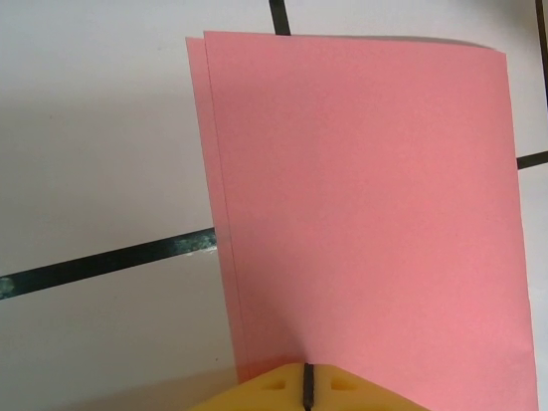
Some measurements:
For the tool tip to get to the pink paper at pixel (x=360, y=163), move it 0.01 metres to the right, 0.05 metres up and 0.03 metres forward.
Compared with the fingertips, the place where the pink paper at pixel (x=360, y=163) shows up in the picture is higher.
